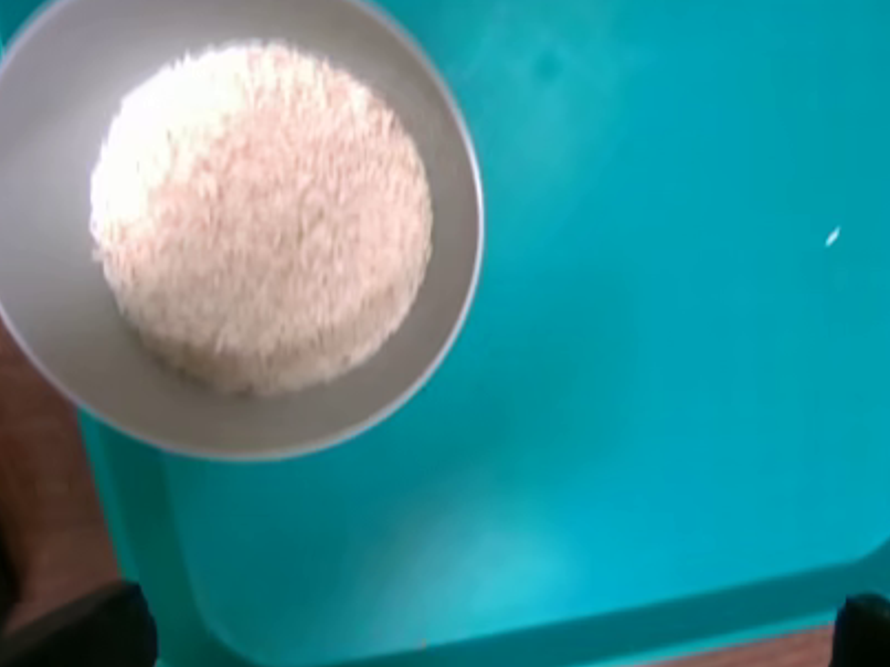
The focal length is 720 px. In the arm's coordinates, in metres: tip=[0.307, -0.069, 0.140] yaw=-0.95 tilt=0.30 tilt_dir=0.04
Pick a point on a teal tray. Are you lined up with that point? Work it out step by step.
Teal tray: at (681, 460)
Where the gripper would land: (419, 377)
Error right in the picture ~ 0.093 m
Error up in the picture ~ -0.033 m
Picture right, in the arm's axes = (cos(yaw), sin(yaw)) = (cos(-0.95), sin(-0.95)) = (0.582, -0.813)
Picture up, in the arm's axes = (-sin(yaw), cos(yaw)) = (0.813, 0.582)
Move = error right * picture right + error up * picture up = 0.093 * (0.582, -0.813) + (-0.033) * (0.813, 0.582) = (0.027, -0.095) m
New position = tip + move = (0.307, -0.069) + (0.027, -0.095) = (0.334, -0.164) m
Distance to move = sqrt(0.027**2 + (-0.095)**2) = 0.099 m
Lined up (within 0.02 m)? 0.099 >= 0.02, so no
